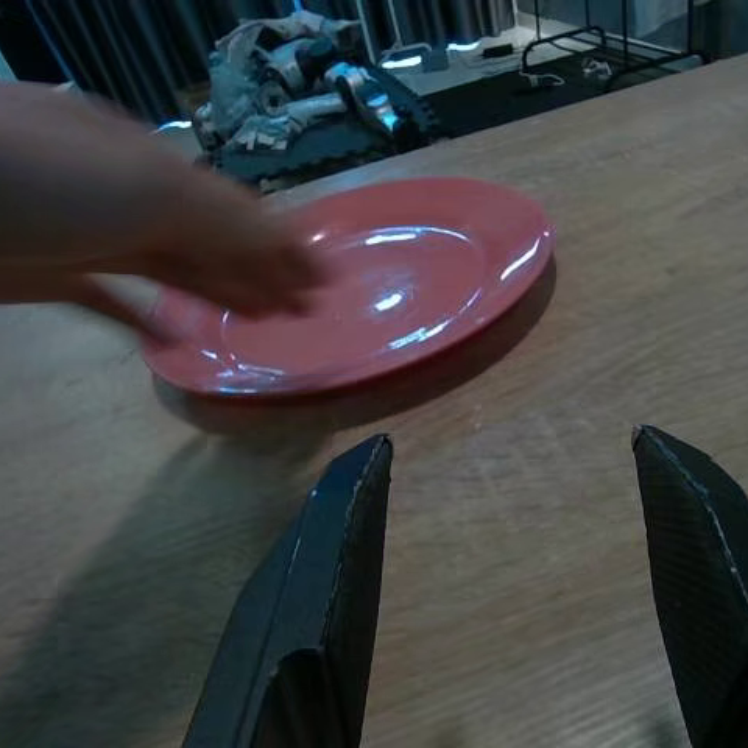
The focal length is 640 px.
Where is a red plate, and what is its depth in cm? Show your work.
Position in the image: (412, 304)
Opposite edges: (144, 356), (549, 221)
Apparent span = sqrt((549 - 144)^2 + (356 - 221)^2) = 427 px
True span: about 20.7 cm
Distance from the camera = focal length * true span / apparent span = 640 * 20.7 / 427 = 31.0 cm
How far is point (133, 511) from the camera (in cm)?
23.9
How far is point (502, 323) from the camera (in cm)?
29.4
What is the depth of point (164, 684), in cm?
17.9
